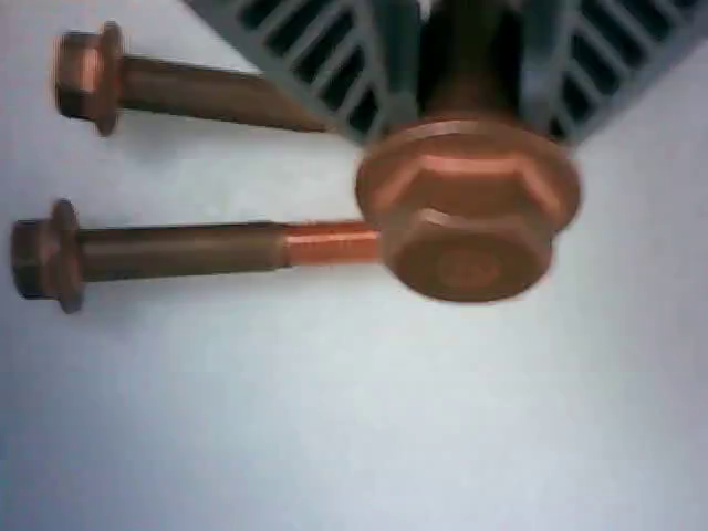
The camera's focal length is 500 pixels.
Question: pixel <476, 378> further than 500 millimetres from cam
True or false?
Answer: false

Question: Camera-to-pixel <224, 399> range, in mm? Roughly is fine. Spell it out.
Answer: two hundred seventeen millimetres

Question: Give me the range from the camera to pixel <129, 440>. [mm] Roughly is fine. Spell it out.
Answer: two hundred nineteen millimetres

Question: Roughly how far is pixel <129, 440> from pixel <476, 378> in the actual scene, in mm? Roughly is fine. Spell it out.
Answer: one hundred fifty-one millimetres

Question: If I'm looking through this camera, how far away is pixel <666, 387>, in mm? Roughly is fine. Spell it out.
Answer: two hundred five millimetres

Question: does the camera sit more than 500 millimetres from pixel <631, 160>
True or false?
Answer: false

Question: camera to pixel <635, 379> distance pls
[mm] Roughly is fine. Spell it out.
Answer: two hundred six millimetres

